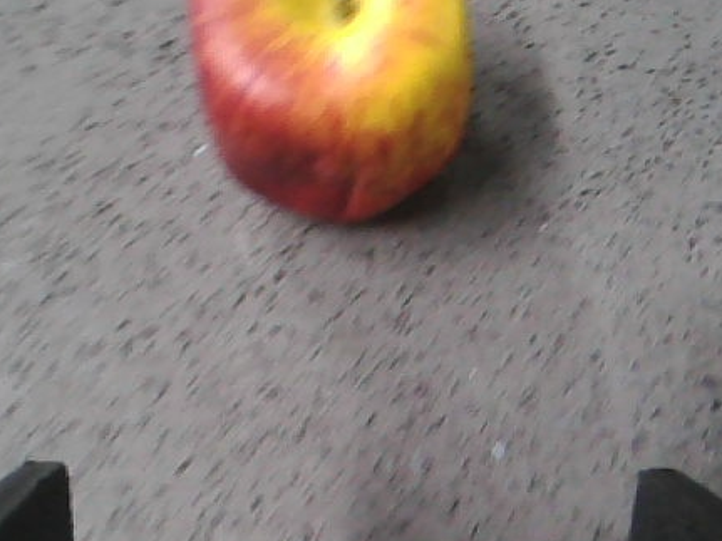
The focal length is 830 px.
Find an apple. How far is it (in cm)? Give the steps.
Location: (332, 47)
Endpoints: (200, 82), (471, 82)
Apparent size = 471 - 200 = 271 px
Actual size: about 5.6 cm
Depth = focal length * actual size / apparent size = 830 * 5.6 / 271 = 17.2 cm
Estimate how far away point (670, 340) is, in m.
0.218
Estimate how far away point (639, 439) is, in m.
0.212
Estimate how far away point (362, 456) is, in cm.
20.3
